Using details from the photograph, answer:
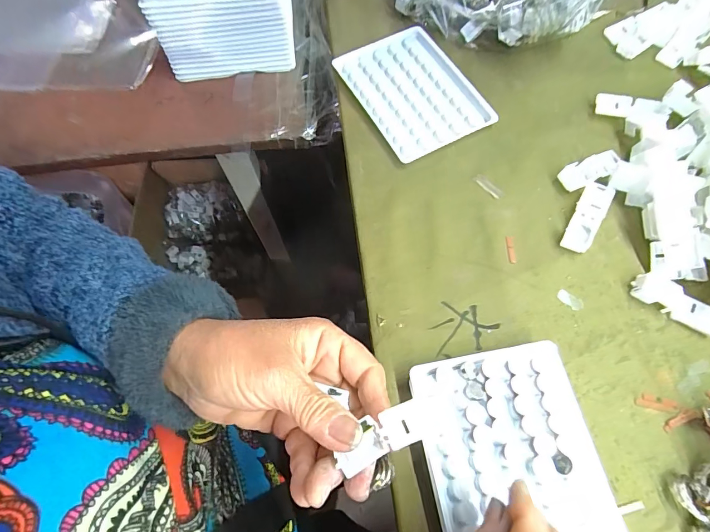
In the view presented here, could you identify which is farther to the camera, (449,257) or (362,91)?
(362,91)

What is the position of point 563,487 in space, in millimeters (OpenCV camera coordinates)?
(119, 127, 222)

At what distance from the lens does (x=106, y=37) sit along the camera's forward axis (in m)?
0.435

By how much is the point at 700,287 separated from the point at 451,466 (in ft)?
0.718

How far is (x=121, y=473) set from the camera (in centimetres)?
21.2

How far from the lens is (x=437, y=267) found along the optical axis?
0.287m

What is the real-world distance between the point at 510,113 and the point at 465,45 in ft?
0.290

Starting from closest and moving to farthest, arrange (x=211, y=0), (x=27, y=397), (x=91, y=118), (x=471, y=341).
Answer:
1. (x=27, y=397)
2. (x=471, y=341)
3. (x=211, y=0)
4. (x=91, y=118)

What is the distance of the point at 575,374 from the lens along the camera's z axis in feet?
0.833

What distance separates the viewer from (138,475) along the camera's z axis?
0.224 metres

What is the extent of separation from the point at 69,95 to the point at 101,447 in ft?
1.242

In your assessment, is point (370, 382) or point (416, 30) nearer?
point (370, 382)

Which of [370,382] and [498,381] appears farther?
[498,381]

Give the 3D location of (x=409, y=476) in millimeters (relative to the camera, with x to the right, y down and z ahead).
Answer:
(33, 125, 232)

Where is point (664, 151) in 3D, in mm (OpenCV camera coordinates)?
(229, -85, 289)

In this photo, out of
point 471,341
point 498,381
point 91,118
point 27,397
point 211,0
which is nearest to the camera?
point 27,397

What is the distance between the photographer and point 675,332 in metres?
0.264

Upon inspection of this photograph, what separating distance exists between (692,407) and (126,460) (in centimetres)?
34.2

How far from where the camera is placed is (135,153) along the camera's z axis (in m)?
0.383

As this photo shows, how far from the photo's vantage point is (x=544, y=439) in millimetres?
224

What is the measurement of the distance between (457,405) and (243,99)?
1.185 feet

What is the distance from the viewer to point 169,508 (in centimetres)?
23.6

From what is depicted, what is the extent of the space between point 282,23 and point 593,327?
0.374m
